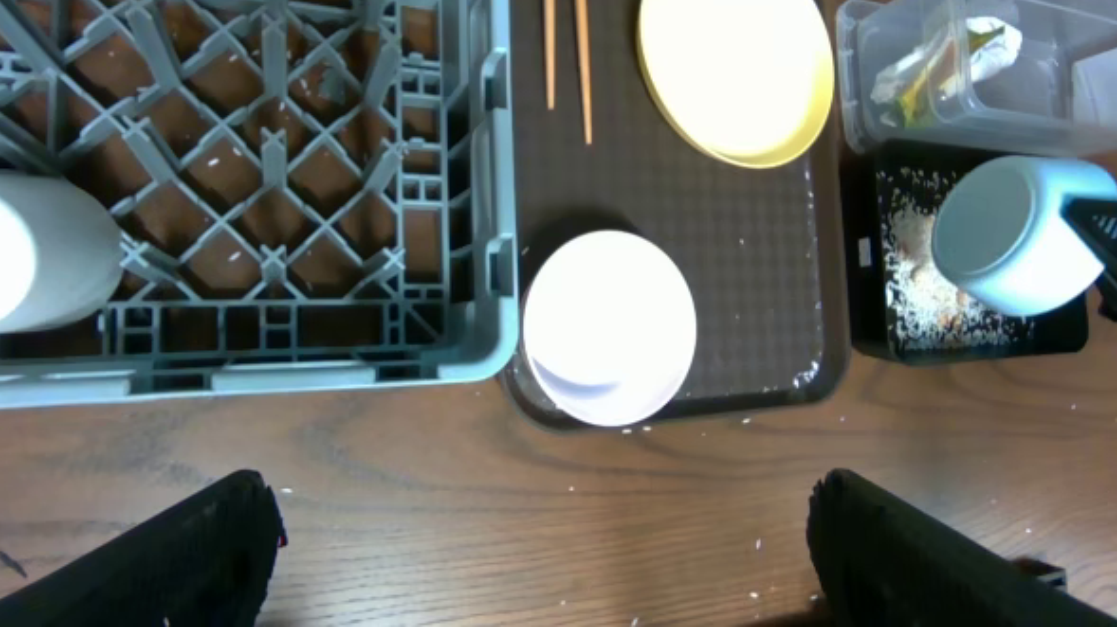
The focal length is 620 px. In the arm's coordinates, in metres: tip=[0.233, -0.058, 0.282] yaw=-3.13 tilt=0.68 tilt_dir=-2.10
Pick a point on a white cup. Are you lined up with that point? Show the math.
White cup: pixel (23, 247)
Going straight down, the gripper lands at: (340, 394)
Offset right in the picture ≈ -0.126 m
Offset up in the picture ≈ 0.060 m
Picture right, in the arm's axes = (cos(yaw), sin(yaw)) = (cos(-3.13), sin(-3.13)) = (-1.000, -0.012)
Picture up, in the arm's axes = (-sin(yaw), cos(yaw)) = (0.012, -1.000)
Move = offset right * picture right + offset up * picture up = -0.126 * (-1.000, -0.012) + 0.060 * (0.012, -1.000) = (0.127, -0.058) m
Goal = tip + move = (0.233, -0.058) + (0.127, -0.058) = (0.360, -0.116) m
Length of the move = sqrt(0.127^2 + (-0.058)^2) = 0.140 m
Lined up (within 0.02 m)? 0.140 >= 0.02, so no
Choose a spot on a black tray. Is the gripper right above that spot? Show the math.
Black tray: pixel (744, 222)
Going straight down, the gripper lands at: (340, 394)
Offset right in the picture ≈ 0.295 m
Offset up in the picture ≈ 0.131 m
Picture right, in the arm's axes = (cos(yaw), sin(yaw)) = (cos(-3.13), sin(-3.13)) = (-1.000, -0.012)
Picture up, in the arm's axes = (-sin(yaw), cos(yaw)) = (0.012, -1.000)
Move = offset right * picture right + offset up * picture up = 0.295 * (-1.000, -0.012) + 0.131 * (0.012, -1.000) = (-0.293, -0.135) m
Goal = tip + move = (0.233, -0.058) + (-0.293, -0.135) = (-0.060, -0.193) m
Length of the move = sqrt((-0.293)^2 + (-0.135)^2) = 0.323 m
Lined up (within 0.02 m)? 0.323 >= 0.02, so no
